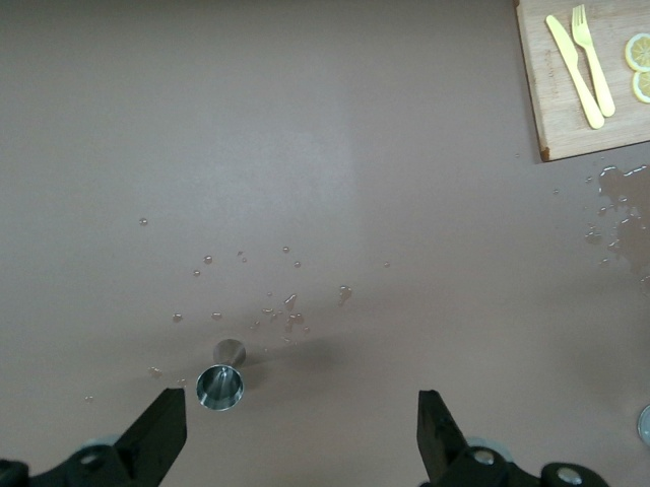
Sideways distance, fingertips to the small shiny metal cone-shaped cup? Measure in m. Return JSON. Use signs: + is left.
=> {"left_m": 0.106}
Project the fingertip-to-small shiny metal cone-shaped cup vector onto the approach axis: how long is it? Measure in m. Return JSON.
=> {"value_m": 0.245}
